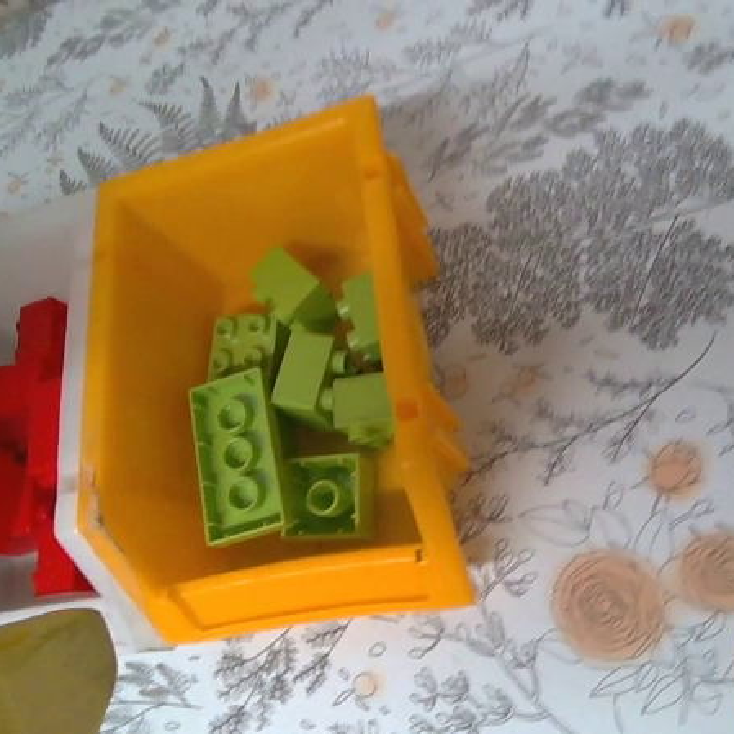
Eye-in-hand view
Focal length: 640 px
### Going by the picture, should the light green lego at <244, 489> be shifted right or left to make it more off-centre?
left

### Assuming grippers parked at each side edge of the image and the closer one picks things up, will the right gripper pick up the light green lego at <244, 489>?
no

